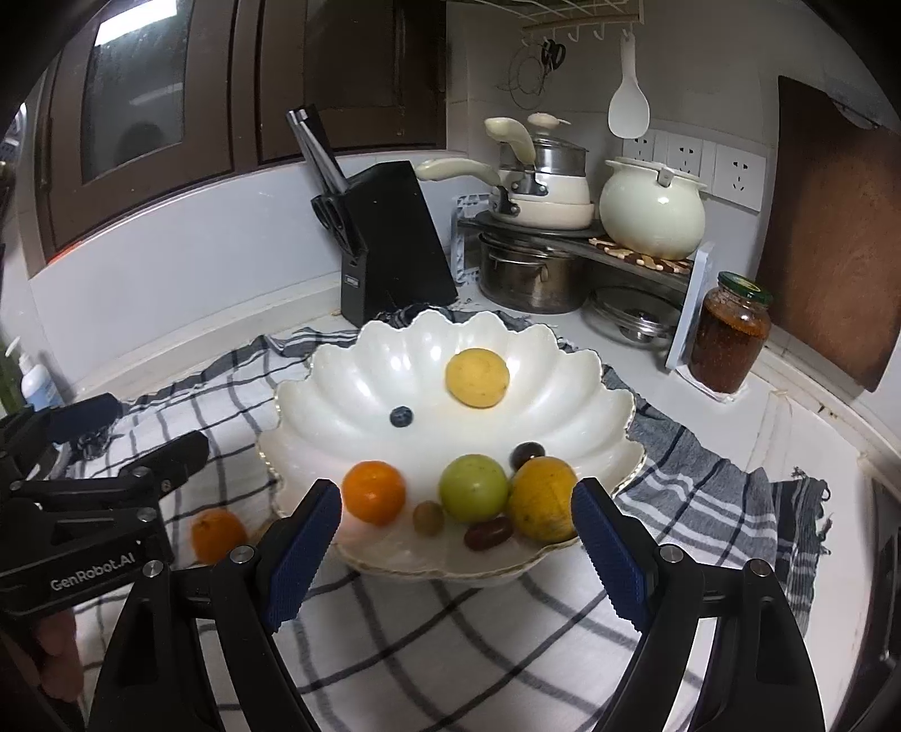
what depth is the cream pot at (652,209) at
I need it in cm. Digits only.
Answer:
34.5
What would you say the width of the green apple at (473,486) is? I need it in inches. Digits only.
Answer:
1.8
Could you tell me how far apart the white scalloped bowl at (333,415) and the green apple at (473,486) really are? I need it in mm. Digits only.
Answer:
154
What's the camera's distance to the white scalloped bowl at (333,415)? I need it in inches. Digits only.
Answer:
11.9
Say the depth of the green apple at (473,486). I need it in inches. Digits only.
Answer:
8.5
